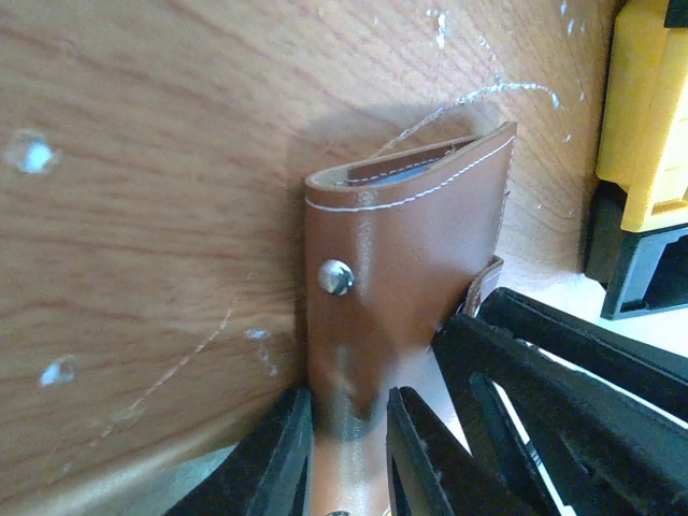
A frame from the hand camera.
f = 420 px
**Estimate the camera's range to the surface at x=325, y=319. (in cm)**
about 7.9 cm

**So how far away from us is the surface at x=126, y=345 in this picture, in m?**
about 0.060 m

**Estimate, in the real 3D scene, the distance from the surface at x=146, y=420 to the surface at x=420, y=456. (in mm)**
about 44 mm

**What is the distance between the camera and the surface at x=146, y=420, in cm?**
about 6.7 cm

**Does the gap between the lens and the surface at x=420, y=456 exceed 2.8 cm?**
yes

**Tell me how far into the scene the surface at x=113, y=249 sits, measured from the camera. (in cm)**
about 5.4 cm

